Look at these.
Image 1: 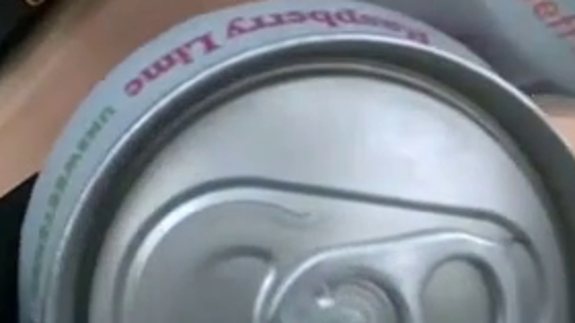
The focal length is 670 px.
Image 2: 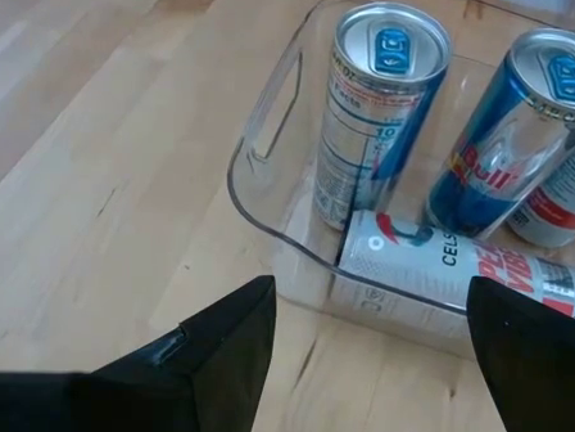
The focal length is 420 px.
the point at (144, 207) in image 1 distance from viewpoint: 2.5 inches
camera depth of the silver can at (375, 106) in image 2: 7.3 inches
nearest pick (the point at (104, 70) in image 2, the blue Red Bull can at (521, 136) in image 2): The blue Red Bull can at (521, 136) in image 2
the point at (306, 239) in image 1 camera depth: 2.6 inches
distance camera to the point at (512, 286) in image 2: 8.7 inches
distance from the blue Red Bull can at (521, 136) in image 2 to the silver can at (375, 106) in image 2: 3.0 inches
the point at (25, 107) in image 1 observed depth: 6.7 inches
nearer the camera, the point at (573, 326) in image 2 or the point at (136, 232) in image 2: The point at (573, 326) in image 2
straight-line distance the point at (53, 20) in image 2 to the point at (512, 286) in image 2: 17.6 inches
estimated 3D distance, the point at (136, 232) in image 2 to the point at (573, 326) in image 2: 10.8 inches
